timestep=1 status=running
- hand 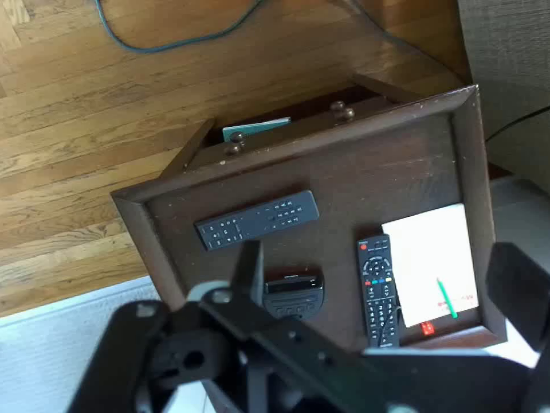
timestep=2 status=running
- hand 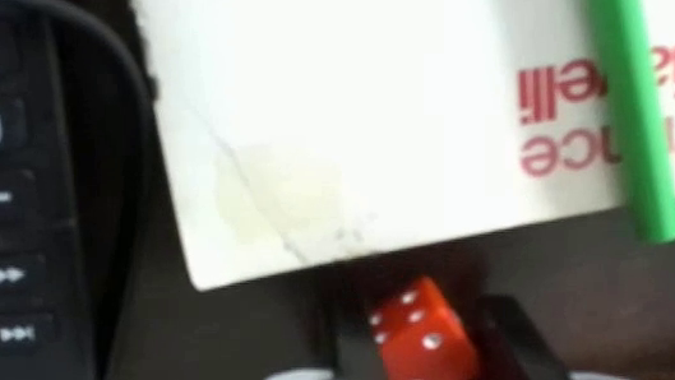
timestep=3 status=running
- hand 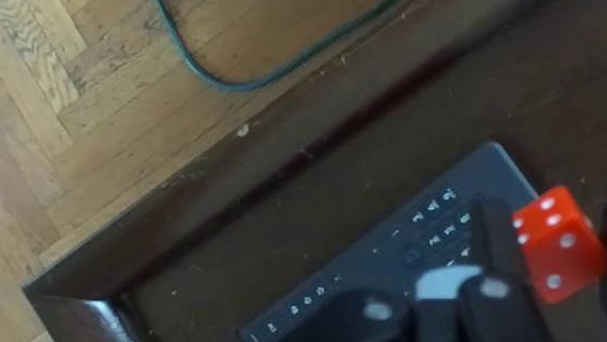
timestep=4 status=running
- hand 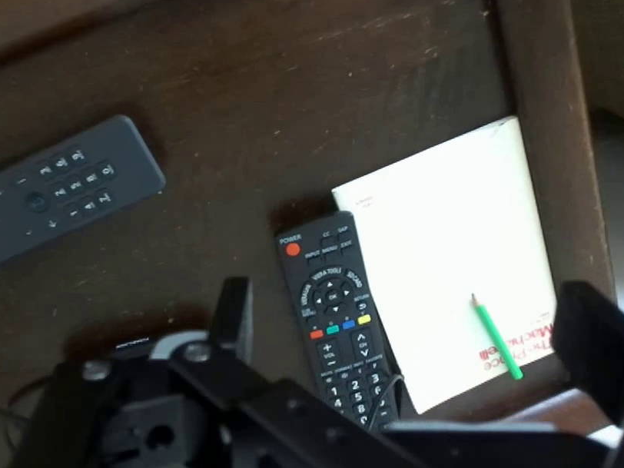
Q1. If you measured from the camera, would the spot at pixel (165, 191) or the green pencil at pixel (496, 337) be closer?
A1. The spot at pixel (165, 191)

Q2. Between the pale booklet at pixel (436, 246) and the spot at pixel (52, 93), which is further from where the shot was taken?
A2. The pale booklet at pixel (436, 246)

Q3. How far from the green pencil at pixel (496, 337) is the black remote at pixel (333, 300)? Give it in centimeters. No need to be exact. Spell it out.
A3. Thirteen centimetres

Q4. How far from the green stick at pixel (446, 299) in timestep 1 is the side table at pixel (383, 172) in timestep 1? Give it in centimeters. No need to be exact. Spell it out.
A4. Twenty-four centimetres

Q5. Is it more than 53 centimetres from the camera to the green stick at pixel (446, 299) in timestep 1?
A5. Yes

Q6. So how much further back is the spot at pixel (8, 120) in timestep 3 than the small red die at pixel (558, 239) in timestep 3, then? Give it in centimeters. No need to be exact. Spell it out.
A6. One hundred twenty centimetres

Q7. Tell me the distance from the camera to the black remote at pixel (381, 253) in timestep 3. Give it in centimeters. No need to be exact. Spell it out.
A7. Forty centimetres

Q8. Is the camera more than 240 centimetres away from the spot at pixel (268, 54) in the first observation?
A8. No

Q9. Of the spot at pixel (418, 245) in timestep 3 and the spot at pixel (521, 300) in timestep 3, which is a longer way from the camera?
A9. The spot at pixel (418, 245) in timestep 3

